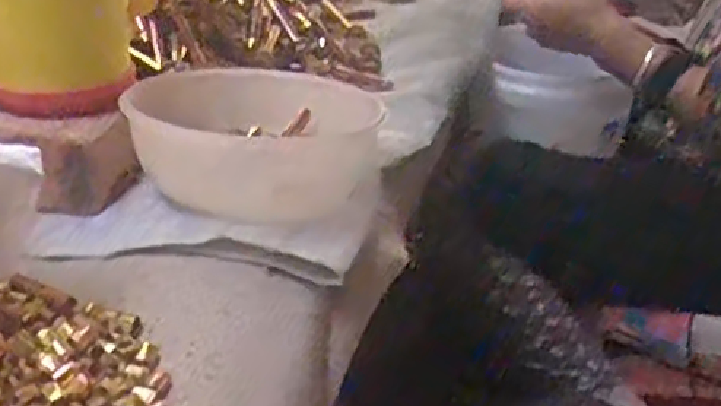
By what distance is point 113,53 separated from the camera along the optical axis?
1.668ft

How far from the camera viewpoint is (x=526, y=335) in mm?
867

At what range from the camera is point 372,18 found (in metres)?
0.808

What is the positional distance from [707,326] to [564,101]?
0.270 meters

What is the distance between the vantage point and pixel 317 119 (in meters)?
0.538

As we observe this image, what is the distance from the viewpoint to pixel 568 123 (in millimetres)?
918

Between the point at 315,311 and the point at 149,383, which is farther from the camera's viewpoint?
the point at 315,311

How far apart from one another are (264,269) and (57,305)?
4.21 inches

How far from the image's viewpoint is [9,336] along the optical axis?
381 millimetres

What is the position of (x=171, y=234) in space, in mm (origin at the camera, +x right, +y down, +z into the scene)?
(-105, 17, 455)

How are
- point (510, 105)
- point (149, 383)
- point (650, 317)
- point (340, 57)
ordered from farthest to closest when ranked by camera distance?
point (510, 105)
point (650, 317)
point (340, 57)
point (149, 383)

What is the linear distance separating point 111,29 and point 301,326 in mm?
225

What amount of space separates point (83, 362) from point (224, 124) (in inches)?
8.70

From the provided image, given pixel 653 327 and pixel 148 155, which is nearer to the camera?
pixel 148 155

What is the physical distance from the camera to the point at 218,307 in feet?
1.366

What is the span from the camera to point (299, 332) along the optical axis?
0.420m

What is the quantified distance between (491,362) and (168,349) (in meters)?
0.505

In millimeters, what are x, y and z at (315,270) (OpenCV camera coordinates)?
(-23, 35, 429)

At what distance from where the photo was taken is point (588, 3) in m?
0.787

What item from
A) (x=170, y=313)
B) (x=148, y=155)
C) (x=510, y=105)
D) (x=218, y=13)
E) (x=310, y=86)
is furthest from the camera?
(x=510, y=105)

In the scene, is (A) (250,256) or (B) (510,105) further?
(B) (510,105)

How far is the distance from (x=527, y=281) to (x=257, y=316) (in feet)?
1.539

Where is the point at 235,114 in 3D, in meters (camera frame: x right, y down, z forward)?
(-0.084, -0.059, 0.550)
